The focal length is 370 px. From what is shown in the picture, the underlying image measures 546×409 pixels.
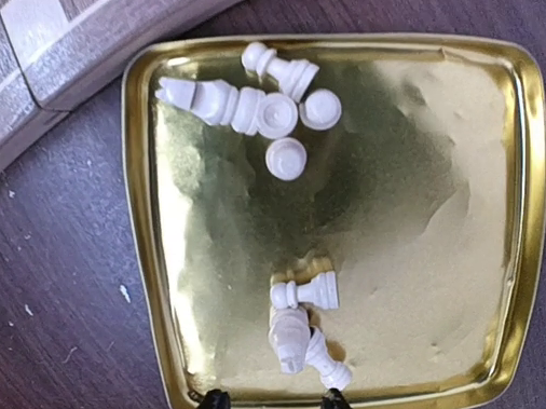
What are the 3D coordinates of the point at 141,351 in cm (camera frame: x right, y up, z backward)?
(-6.5, -7.3, -16.4)

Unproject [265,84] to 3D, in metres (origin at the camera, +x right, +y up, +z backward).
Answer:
(-0.003, 0.045, -0.134)

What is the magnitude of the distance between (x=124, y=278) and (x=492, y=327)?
0.600 ft

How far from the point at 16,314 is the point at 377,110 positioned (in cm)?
20.9

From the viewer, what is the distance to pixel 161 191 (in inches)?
5.78

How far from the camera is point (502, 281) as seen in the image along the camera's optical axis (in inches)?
6.02

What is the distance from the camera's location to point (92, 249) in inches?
6.07

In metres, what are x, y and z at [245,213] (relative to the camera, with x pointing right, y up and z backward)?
(-0.011, -0.003, -0.149)

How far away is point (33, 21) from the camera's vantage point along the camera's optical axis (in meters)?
0.109

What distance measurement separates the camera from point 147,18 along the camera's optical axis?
0.358 feet

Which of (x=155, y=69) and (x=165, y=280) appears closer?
(x=155, y=69)

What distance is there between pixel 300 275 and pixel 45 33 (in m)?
0.143

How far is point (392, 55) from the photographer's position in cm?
13.5

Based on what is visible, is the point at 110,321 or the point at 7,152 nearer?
the point at 7,152

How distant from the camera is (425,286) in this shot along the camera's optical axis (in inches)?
6.06

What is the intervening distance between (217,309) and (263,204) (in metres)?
0.052

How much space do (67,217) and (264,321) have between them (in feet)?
0.337

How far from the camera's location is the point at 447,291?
0.506ft

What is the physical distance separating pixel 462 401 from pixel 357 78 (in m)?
0.167

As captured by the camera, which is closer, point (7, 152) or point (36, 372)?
point (7, 152)

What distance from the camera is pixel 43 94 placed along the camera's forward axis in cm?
11.5
